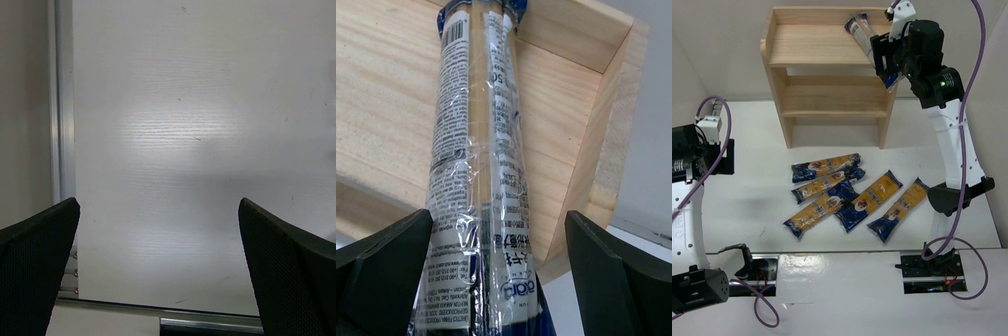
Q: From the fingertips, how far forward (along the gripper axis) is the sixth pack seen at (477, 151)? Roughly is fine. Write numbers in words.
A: thirty millimetres
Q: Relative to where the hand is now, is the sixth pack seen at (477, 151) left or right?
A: left
